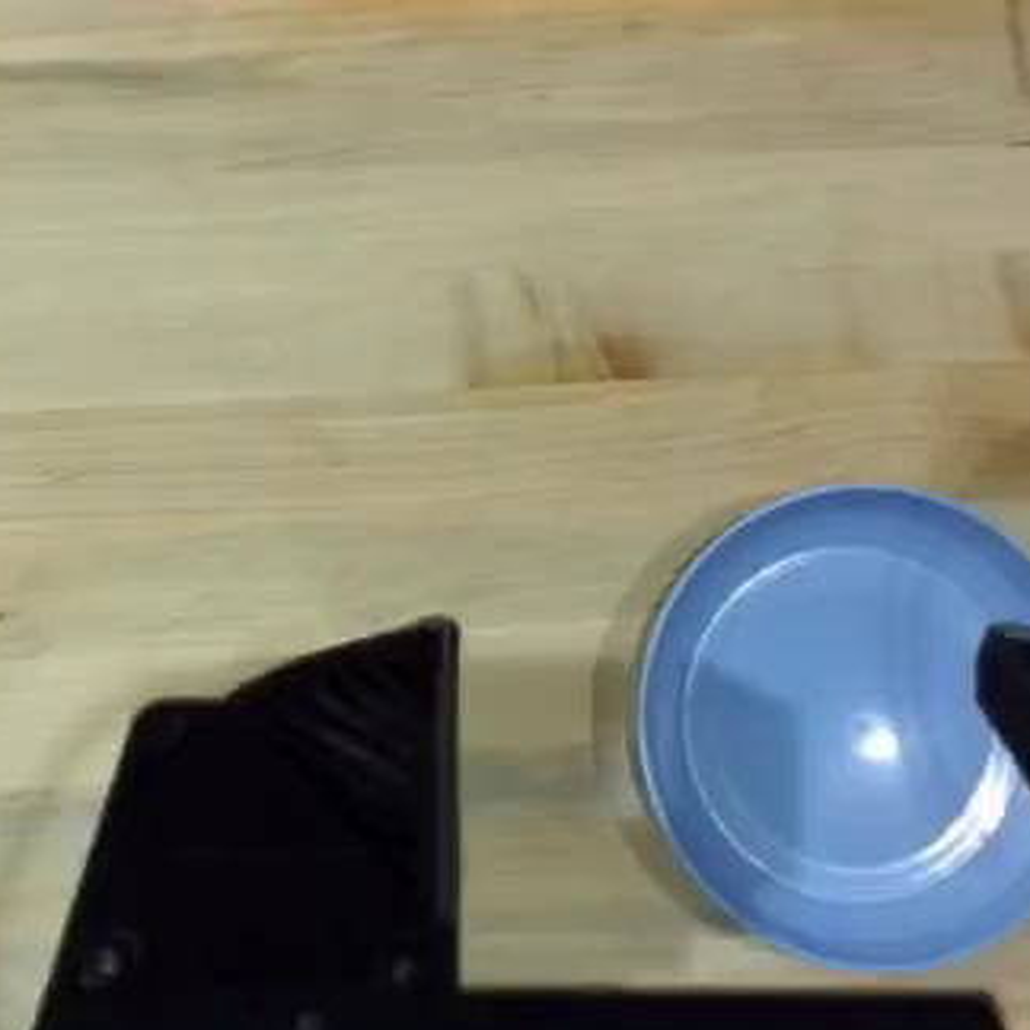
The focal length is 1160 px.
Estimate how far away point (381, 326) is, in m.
0.449
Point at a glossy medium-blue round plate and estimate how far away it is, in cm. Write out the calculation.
Pixel: (846, 814)
Edges: (846, 964), (859, 489)
Span in the image = √((859 - 846)² + (964 - 489)²) = 475 px
Actual span ≈ 17.5 cm
Distance = focal length × actual span / span in the image = 1160 × 17.5 / 475 = 42.7 cm
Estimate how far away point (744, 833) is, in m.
0.433
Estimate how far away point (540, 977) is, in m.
0.428
